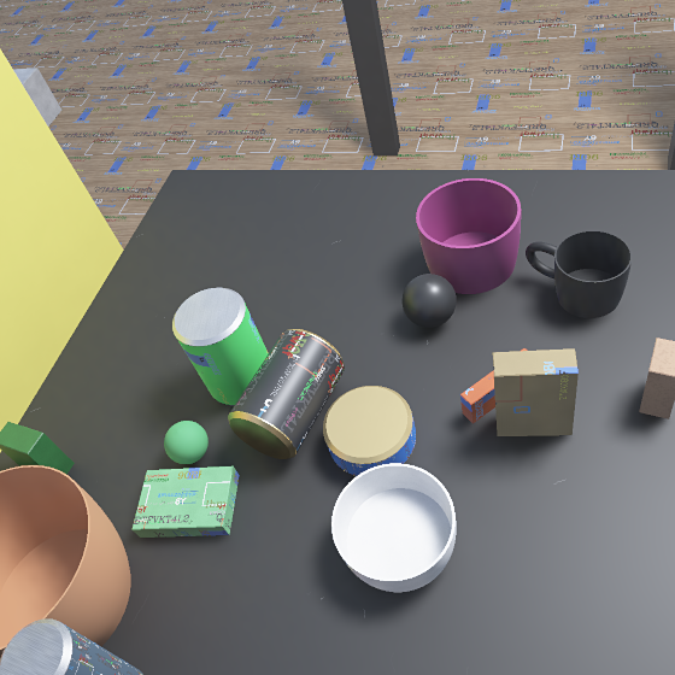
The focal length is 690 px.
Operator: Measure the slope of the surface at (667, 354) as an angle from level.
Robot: Approximately 0 deg.
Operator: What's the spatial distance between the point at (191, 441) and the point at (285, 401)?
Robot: Approximately 0.107 m.
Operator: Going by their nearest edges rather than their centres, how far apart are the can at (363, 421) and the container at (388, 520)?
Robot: Approximately 0.012 m.
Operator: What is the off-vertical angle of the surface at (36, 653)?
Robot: Approximately 90 deg.
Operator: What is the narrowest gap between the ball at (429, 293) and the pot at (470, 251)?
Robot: Approximately 0.010 m.
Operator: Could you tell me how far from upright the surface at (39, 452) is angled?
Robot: Approximately 0 deg.
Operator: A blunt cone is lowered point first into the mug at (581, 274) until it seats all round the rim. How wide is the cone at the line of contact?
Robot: Approximately 0.069 m.
